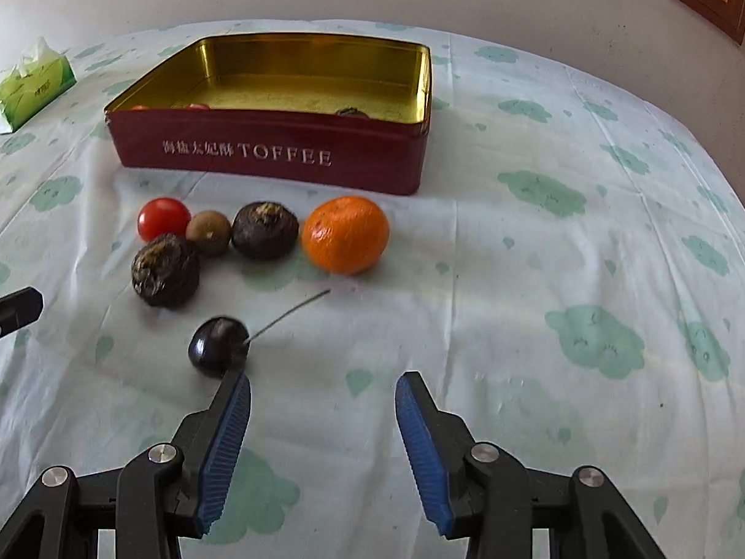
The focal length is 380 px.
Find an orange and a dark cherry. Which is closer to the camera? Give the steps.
Orange: at (346, 234), depth ≈ 17.0 cm
Dark cherry: at (220, 348), depth ≈ 14.8 cm
Compare the depths: 14.8 < 17.0
Answer: dark cherry
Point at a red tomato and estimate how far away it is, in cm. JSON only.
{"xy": [165, 215], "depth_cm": 19.1}
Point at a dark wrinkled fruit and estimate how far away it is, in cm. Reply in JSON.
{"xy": [165, 270], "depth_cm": 17.0}
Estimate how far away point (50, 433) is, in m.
0.14
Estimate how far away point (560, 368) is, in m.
0.16
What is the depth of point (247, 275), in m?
0.20
